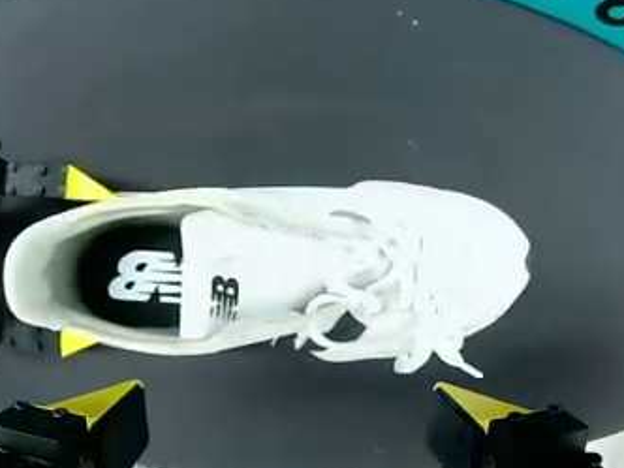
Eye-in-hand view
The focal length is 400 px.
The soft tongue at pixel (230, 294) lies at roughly 5.6 inches from the camera.
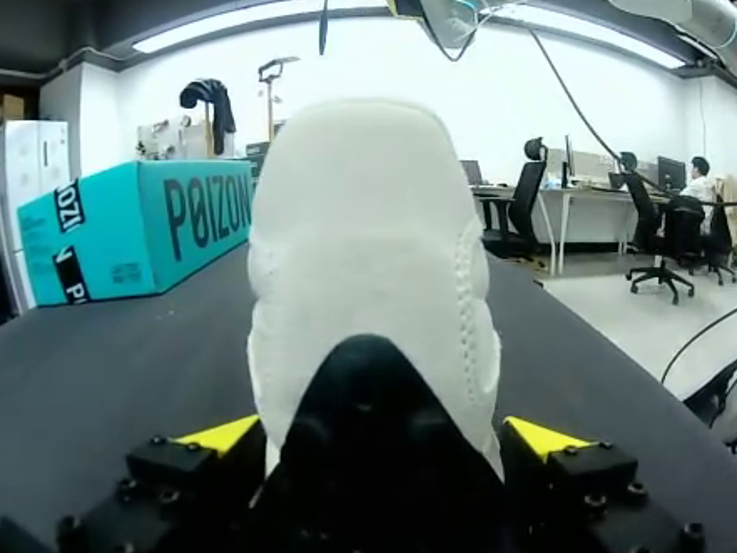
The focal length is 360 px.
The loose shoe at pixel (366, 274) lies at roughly 2.6 inches from the camera.
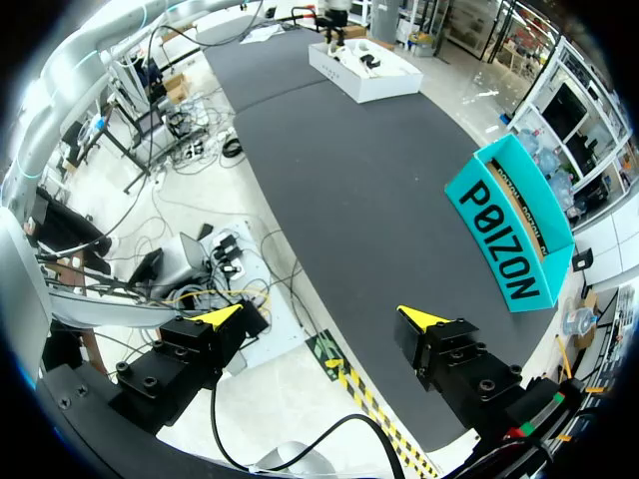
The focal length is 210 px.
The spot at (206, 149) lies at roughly 59.7 inches from the camera.
